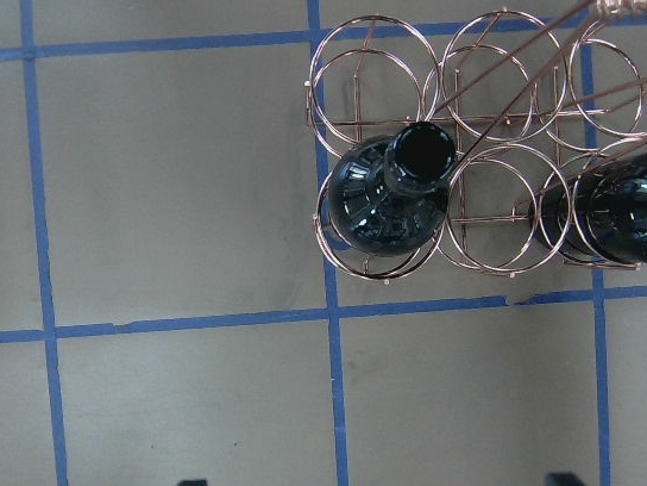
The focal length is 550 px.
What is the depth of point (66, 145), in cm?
46.5
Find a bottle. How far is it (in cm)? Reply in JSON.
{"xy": [413, 167], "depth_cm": 22.5}
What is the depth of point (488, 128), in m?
0.466
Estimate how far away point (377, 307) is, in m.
0.481
